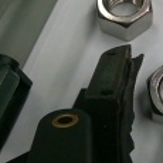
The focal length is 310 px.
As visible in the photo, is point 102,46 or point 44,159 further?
point 102,46

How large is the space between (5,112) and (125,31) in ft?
0.163

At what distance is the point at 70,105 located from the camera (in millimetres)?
116

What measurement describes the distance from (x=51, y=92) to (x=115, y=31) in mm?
33

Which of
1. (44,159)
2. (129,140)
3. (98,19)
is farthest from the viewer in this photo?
(98,19)

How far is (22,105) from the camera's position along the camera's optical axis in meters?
0.116

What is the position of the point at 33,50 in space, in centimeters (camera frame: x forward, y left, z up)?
(12.7, 1.8, 1.2)

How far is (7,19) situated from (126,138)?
0.053 meters

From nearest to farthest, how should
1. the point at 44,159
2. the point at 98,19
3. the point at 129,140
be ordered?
1. the point at 44,159
2. the point at 129,140
3. the point at 98,19

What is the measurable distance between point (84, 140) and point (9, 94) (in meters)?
0.043

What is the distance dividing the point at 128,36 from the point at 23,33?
0.038m

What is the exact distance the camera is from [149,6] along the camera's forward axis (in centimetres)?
11.1

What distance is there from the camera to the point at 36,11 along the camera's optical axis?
0.388 ft

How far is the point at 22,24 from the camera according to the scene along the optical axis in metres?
0.112

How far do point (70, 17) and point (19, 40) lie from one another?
0.083 ft

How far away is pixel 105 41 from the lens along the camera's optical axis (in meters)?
0.123

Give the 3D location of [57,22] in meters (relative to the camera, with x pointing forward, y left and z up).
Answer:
(0.129, 0.009, 0.024)

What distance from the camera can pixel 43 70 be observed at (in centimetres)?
12.3

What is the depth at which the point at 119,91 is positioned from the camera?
0.074m

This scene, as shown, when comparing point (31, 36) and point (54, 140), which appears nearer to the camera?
point (54, 140)

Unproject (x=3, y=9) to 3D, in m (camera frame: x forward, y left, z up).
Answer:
(0.098, 0.023, 0.022)

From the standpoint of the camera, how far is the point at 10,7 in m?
0.101

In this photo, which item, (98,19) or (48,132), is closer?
(48,132)
